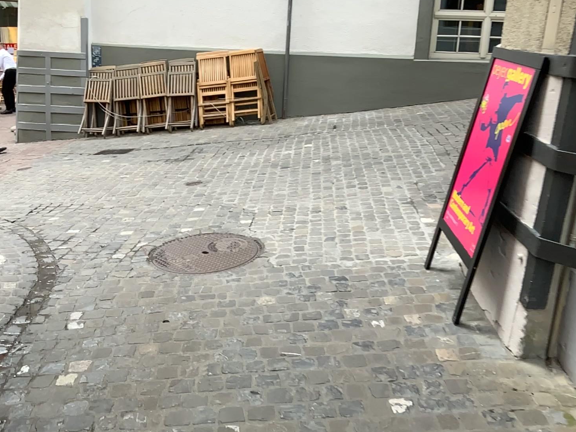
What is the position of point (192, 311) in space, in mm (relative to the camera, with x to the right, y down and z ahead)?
(-492, 493, 3257)

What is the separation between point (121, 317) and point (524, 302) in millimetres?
1907

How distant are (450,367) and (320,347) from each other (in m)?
0.56

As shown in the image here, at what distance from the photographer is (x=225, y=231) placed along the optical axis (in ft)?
14.7

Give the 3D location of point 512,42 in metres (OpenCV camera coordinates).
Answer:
(1.09, -0.85, 3.12)

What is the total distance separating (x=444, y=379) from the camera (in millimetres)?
2602

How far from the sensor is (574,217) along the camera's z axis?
8.30ft

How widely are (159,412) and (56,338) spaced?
87cm

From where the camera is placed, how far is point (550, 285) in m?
2.59

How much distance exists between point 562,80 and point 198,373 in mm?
1890

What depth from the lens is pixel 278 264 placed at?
3.84 m

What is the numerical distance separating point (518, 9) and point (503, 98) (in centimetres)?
45

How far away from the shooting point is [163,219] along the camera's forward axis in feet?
15.9

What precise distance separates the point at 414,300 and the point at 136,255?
1.84 metres

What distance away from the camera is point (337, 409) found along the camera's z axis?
2425 mm

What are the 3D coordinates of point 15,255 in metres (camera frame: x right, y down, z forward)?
(-1.79, 0.26, 4.07)

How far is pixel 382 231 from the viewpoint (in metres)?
4.27

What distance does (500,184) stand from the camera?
10.1 feet

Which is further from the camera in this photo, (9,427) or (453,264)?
(453,264)
